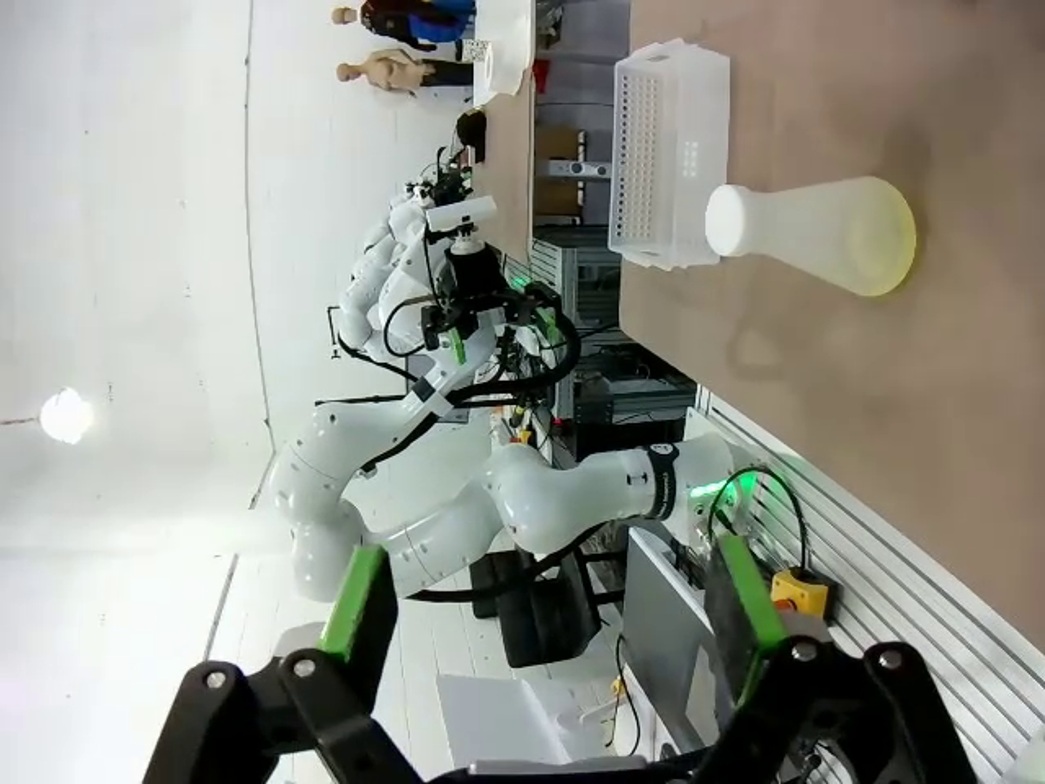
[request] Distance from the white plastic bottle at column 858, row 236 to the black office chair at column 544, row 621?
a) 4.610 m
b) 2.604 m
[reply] b
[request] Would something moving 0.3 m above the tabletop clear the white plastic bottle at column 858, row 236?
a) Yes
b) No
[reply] a
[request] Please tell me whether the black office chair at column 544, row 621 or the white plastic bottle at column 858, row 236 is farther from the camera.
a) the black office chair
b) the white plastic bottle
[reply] a
